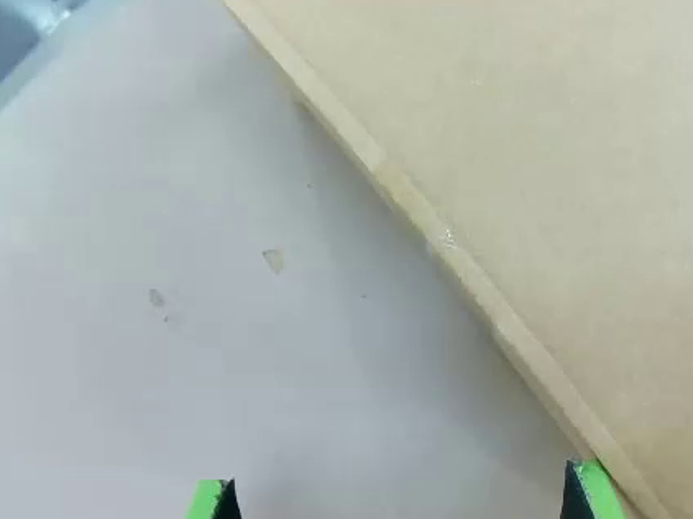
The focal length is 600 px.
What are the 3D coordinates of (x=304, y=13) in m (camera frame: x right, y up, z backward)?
(-0.012, 0.069, -0.157)

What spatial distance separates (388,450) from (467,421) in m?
0.034

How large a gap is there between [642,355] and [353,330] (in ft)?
0.463

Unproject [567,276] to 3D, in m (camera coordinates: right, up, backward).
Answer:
(0.049, -0.003, -0.126)

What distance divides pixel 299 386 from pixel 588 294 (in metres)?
0.148

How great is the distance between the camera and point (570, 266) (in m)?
0.125

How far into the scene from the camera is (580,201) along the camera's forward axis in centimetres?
12.3

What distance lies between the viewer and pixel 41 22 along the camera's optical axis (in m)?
1.445

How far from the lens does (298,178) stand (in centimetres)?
26.3

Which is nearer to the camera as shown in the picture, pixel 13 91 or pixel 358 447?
pixel 358 447

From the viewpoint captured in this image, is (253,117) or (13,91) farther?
(13,91)

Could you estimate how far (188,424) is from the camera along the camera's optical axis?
0.822 feet

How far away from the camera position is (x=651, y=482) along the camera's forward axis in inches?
4.60

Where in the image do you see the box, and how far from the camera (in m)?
(614,148), 0.119 m

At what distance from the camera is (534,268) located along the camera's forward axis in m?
0.129

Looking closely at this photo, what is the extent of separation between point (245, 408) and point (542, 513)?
0.132m

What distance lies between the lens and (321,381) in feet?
0.796
